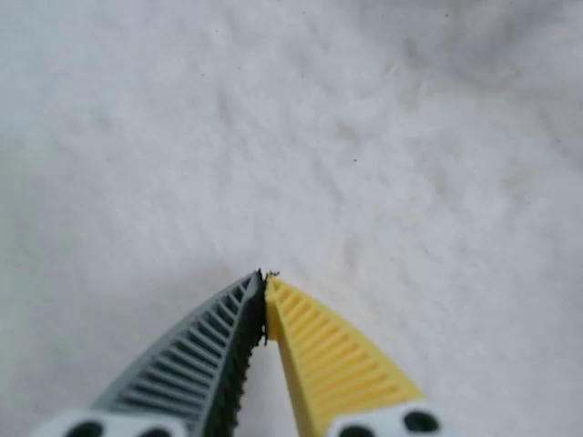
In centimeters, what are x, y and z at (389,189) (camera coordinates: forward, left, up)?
(14.2, -3.4, 1.0)

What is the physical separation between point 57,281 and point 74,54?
0.094 meters

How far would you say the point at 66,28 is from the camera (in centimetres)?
17.5

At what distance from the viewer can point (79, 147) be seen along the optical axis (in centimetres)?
16.2

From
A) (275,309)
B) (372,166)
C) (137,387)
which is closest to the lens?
(137,387)

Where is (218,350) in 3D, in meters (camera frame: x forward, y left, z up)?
(0.095, 0.017, -0.030)

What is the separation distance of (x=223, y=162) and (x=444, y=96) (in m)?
0.083

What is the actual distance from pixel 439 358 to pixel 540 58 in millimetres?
109

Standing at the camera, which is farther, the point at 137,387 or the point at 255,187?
the point at 255,187

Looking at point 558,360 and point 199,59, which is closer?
point 558,360

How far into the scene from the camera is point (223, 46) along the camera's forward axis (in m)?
0.162

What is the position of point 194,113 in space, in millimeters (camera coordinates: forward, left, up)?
(157, 37, 40)

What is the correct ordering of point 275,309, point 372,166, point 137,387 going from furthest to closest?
point 372,166
point 275,309
point 137,387

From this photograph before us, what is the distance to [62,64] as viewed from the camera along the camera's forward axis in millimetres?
172

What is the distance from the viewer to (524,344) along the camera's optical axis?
129 mm

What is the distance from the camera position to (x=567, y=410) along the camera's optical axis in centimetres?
12.4

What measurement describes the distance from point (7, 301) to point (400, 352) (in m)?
0.141

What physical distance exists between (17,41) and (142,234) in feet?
0.355

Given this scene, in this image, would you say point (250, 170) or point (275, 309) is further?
point (250, 170)

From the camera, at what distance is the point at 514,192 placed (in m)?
0.137

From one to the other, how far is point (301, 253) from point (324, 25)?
0.288 ft

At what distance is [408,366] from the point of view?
0.430 feet

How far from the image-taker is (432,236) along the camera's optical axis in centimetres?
13.8
